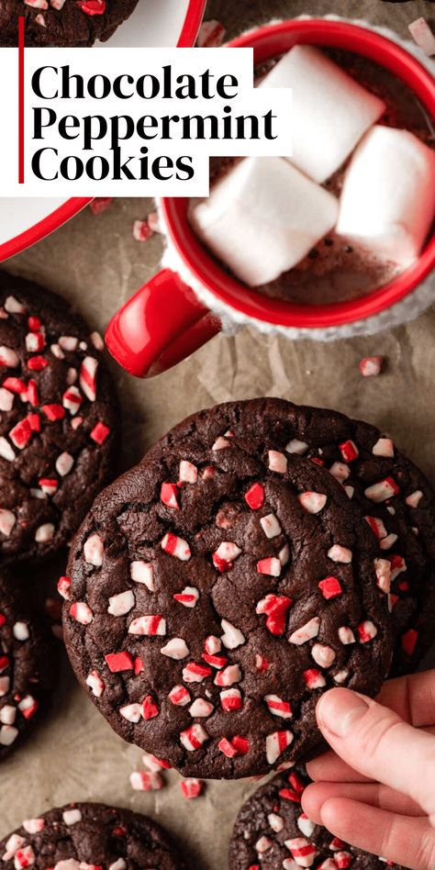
Q: distance between the marshmallow in mug located at (262, 217) and the red mug handle located at (160, 326)?
Approx. 42 millimeters
Does the red mug handle surpass 40 millimeters in width?
No
How wide is the marshmallow in mug located at (262, 217) where the fingers would close on it?
Approx. 33 millimeters
How wide does the large chocolate cookie located at (223, 604) measure?
Approx. 96 millimeters
How far from the camera would you say the large chocolate cookie located at (223, 604) is?
Approx. 428 millimeters
